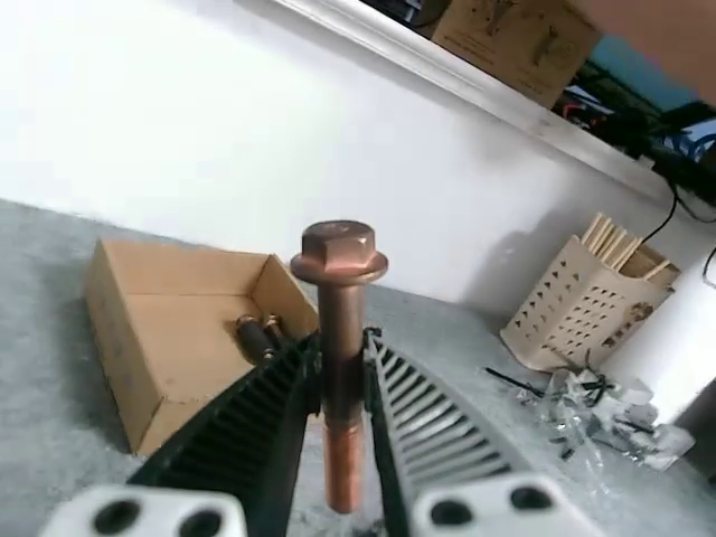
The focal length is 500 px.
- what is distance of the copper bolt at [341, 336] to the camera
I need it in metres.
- about 0.110 m
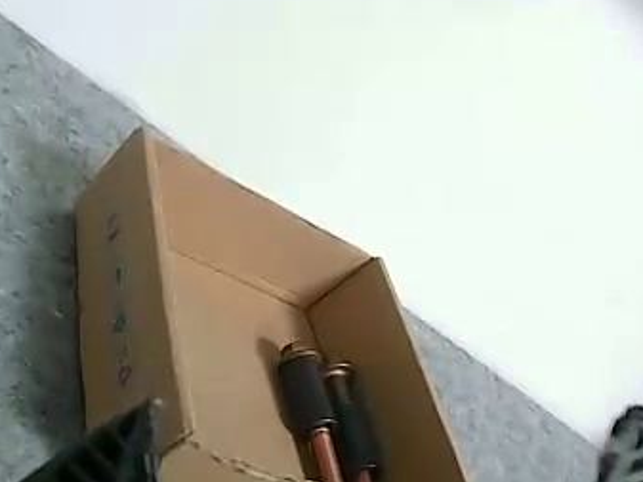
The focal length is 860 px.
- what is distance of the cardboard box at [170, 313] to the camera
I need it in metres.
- about 0.275 m
